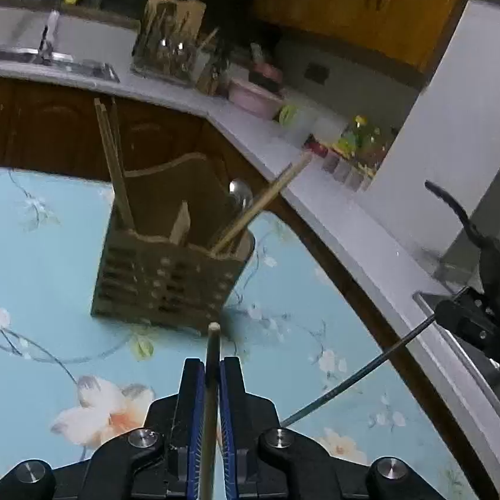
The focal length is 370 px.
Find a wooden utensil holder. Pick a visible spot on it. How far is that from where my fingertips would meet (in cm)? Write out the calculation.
Where the fingertips would meet: at (207, 371), depth ~ 13.1 cm
Wooden utensil holder: at (151, 278), depth ~ 37.6 cm
Forward = object depth - fingertip depth = 37.6 - 13.1 = 24.5 cm
Right of the fingertips ~ -5.8 cm
Down from the fingertips ~ -3.2 cm
Straight-line distance = sqrt(forward**2 + right**2 + down**2) = sqrt(24.5**2 + (-5.8)**2 + (-3.2)**2) = 25.4 cm
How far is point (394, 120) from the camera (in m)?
1.170
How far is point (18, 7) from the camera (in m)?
1.161
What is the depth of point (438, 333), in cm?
58.3
